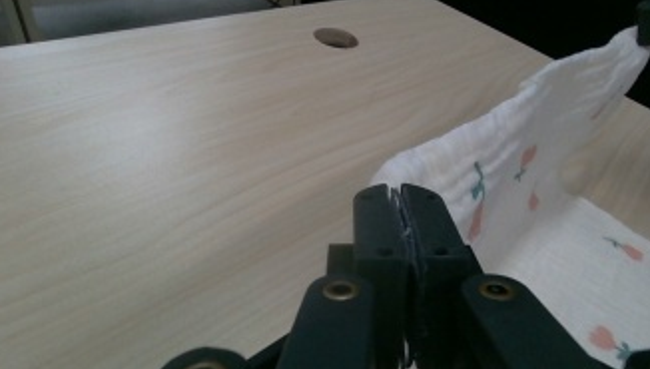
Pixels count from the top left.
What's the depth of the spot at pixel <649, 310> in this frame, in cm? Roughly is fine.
26 cm

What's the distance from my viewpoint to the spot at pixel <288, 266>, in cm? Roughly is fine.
24 cm

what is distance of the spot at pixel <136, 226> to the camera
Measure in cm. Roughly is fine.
24 cm

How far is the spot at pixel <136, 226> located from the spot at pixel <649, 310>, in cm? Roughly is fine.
31 cm

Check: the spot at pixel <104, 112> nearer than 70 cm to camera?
yes

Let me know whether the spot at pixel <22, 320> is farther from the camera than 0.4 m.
no

